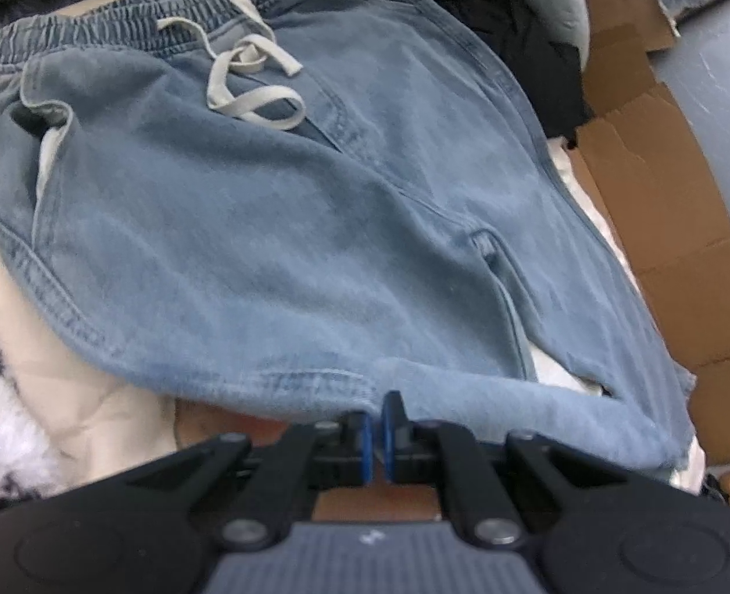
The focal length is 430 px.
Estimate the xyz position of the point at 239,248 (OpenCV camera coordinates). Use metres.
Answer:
(-0.070, -0.027, 0.232)

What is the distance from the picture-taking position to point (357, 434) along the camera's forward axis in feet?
0.35

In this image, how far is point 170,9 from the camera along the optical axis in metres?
0.23

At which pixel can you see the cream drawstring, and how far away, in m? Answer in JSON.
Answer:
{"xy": [219, 81], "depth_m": 0.240}

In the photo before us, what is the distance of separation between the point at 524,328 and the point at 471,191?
12.4 cm

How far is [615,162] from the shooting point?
2.172 ft

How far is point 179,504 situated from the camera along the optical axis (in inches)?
2.48

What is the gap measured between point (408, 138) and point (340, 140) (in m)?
0.06

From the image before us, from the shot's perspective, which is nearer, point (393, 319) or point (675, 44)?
point (393, 319)

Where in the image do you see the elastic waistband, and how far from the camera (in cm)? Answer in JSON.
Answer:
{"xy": [150, 19], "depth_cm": 21.4}

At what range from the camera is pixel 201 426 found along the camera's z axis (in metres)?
0.20

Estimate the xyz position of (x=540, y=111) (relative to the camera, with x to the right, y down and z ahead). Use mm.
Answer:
(201, -213, 434)

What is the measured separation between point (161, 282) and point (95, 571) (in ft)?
0.56

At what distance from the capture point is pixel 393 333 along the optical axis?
0.26 meters

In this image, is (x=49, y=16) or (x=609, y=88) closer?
(x=49, y=16)

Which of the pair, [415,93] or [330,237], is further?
[415,93]

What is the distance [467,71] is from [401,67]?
91 mm

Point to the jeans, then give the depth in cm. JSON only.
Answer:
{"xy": [272, 218], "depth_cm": 24.7}

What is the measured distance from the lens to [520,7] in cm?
39.8

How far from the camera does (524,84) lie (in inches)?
16.29
